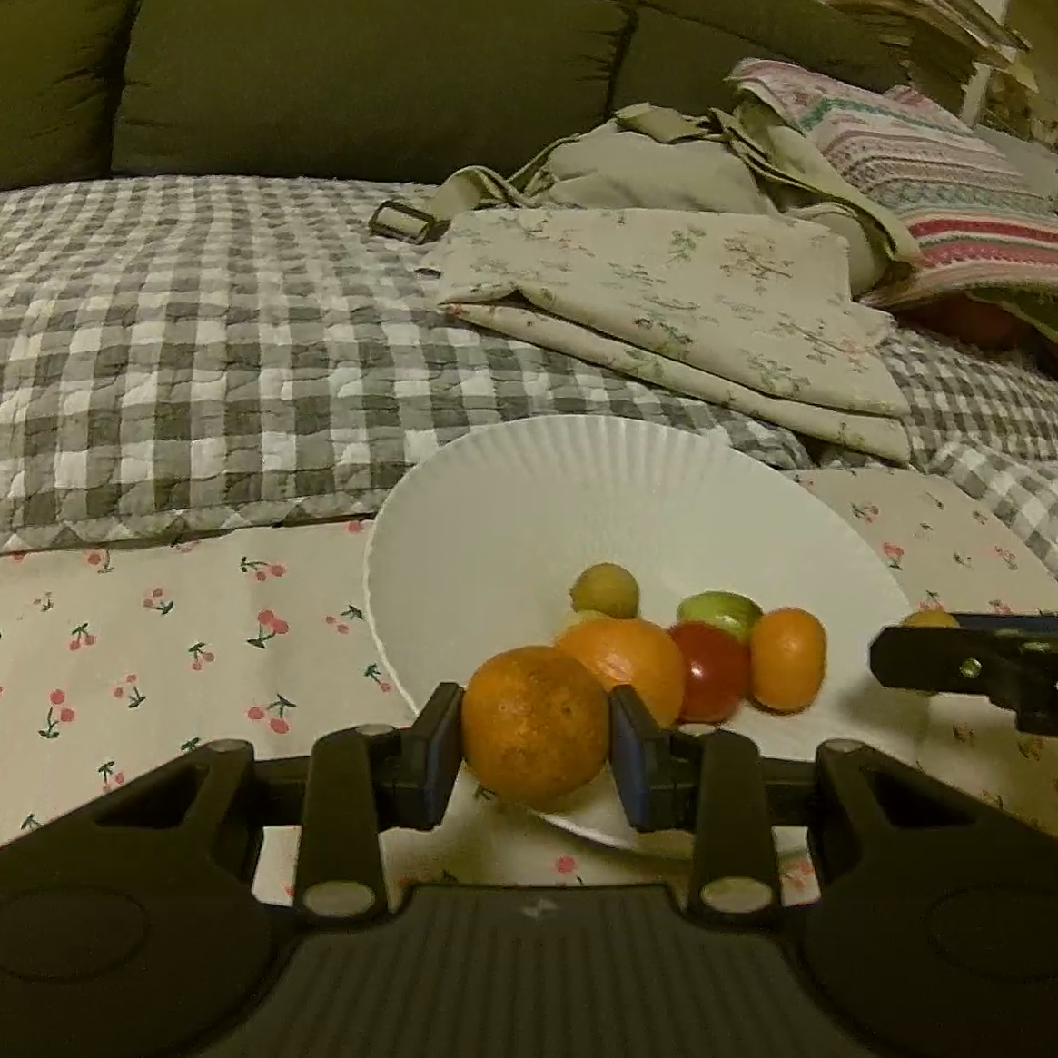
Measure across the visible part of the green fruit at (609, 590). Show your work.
Real size ≈ 2.6 cm
Edge pixels: (570, 590), (638, 590)
Size in the image = 638 − 570 = 68 px
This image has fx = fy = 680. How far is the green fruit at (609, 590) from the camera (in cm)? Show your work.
Depth = focal length × real size ÷ size in the image = 680 × 2.6 ÷ 68 = 26.0 cm
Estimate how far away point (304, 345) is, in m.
0.30
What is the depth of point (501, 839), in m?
0.19
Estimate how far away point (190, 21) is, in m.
0.51
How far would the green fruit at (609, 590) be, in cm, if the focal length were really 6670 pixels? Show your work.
Depth = focal length × real size ÷ size in the image = 6670 × 2.6 ÷ 68 = 255.0 cm
